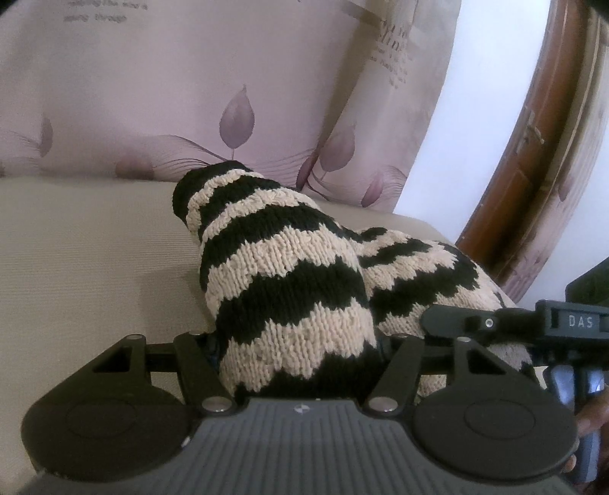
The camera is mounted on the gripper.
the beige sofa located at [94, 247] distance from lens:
21.0 centimeters
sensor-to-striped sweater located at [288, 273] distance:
10.2 centimeters
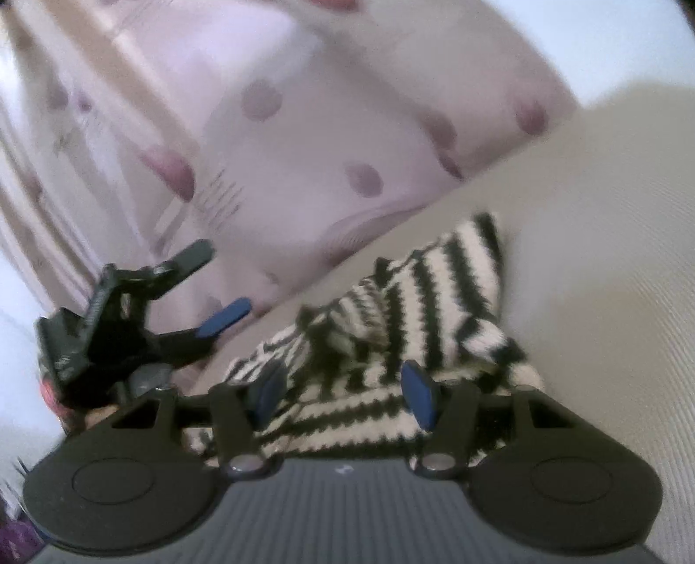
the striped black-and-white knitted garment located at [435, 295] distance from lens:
29.4 centimeters
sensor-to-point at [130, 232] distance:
71.0 centimeters
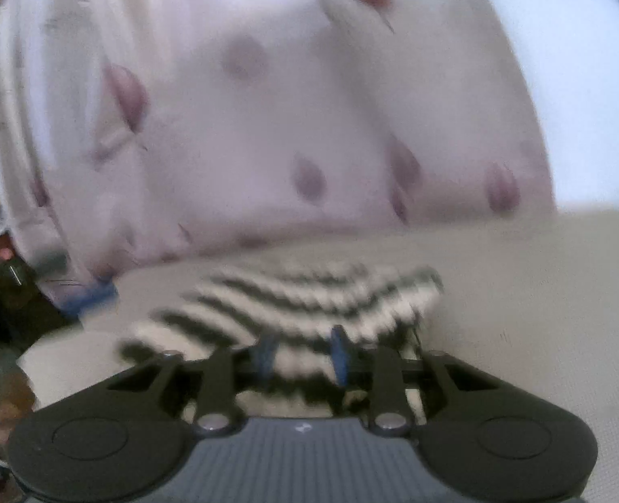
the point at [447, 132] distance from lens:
35.5 centimeters
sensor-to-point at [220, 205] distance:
52.9 centimeters
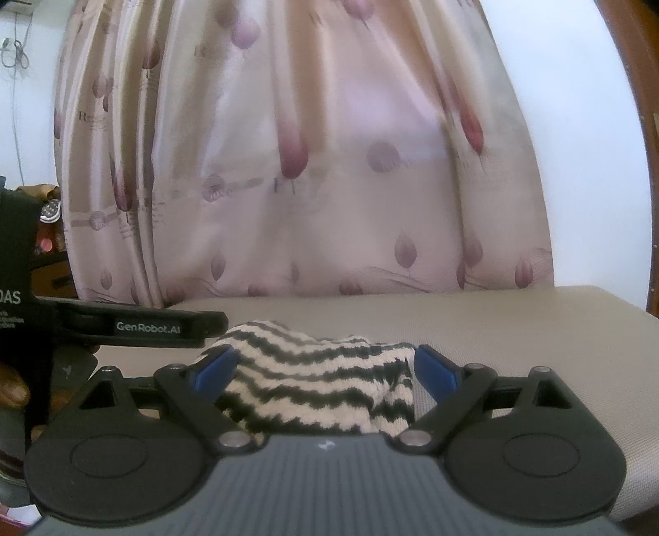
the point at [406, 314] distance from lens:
55.2 centimeters
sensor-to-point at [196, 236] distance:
82.9 centimeters
